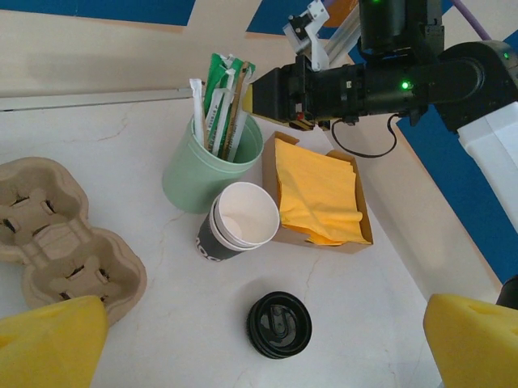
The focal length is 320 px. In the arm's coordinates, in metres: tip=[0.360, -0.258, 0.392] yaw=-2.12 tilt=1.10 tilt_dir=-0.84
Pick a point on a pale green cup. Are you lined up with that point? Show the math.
Pale green cup: at (197, 175)
Where the gripper would land if it went straight down: (113, 376)
Error right in the picture ≈ 0.042 m
Error up in the picture ≈ 0.233 m
Picture right, in the arm's axes = (cos(yaw), sin(yaw)) = (cos(-2.12), sin(-2.12)) = (-0.522, -0.853)
Picture up, in the arm's axes = (-sin(yaw), cos(yaw)) = (0.853, -0.522)
Move = error right × picture right + error up × picture up = 0.042 × (-0.522, -0.853) + 0.233 × (0.853, -0.522) = (0.177, -0.157) m
New position = tip + move = (0.360, -0.258) + (0.177, -0.157) = (0.537, -0.415) m
Length of the move = √(0.177² + (-0.157)²) = 0.237 m
Lined up (within 0.02 m)? 0.237 ≥ 0.02, so no
